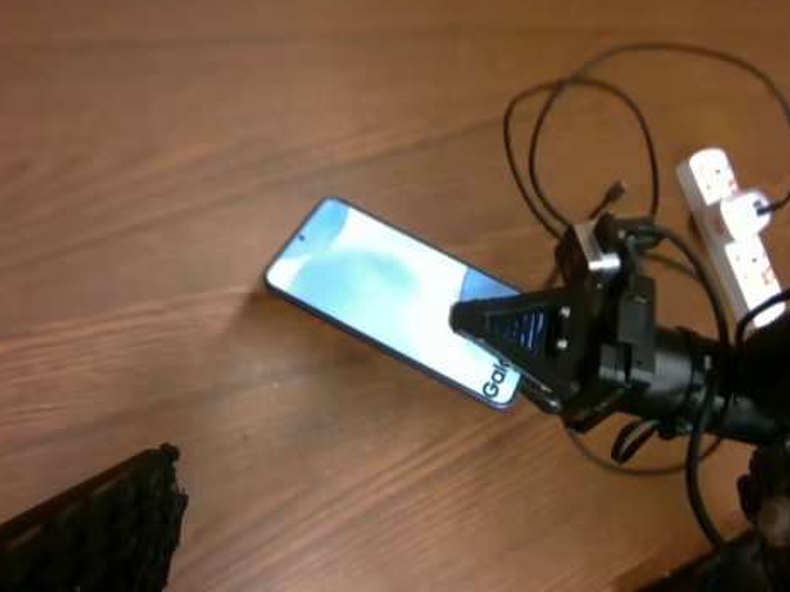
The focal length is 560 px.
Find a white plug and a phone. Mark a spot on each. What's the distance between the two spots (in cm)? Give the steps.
White plug: pixel (726, 208), depth ≈ 58.7 cm
Phone: pixel (366, 276), depth ≈ 32.6 cm
Gap in the image plane ≈ 35.2 cm
Depth gap = 58.7 − 32.6 = 26.1 cm
Distance = √(gap in the image plane² + depth gap²) = √(35.2² + 26.1²) = 43.8 cm
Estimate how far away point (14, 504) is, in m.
0.36
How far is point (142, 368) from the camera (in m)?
0.40
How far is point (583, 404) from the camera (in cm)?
30.6
